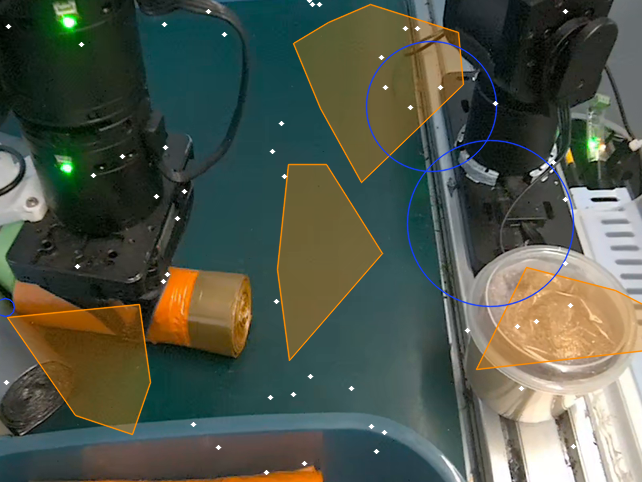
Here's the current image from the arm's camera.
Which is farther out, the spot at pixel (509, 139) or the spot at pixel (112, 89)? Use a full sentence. Of the two, the spot at pixel (509, 139) and the spot at pixel (112, 89), the farther is the spot at pixel (509, 139).
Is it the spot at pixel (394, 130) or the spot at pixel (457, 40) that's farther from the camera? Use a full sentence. Between the spot at pixel (394, 130) and the spot at pixel (457, 40), the greater distance from the camera belongs to the spot at pixel (394, 130).
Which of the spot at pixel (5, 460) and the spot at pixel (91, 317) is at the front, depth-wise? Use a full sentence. Comparing the spot at pixel (5, 460) with the spot at pixel (91, 317), the nearer to the camera is the spot at pixel (5, 460).
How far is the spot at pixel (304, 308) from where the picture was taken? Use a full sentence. From where the picture was taken, the spot at pixel (304, 308) is about 13.7 inches away.
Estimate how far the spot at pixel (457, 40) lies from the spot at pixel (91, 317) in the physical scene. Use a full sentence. Measured in 3D, the distance from the spot at pixel (91, 317) to the spot at pixel (457, 40) is 10.8 inches.
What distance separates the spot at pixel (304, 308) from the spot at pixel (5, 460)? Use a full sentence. In the real scene, the spot at pixel (304, 308) and the spot at pixel (5, 460) are separated by 7.3 inches, point to point.
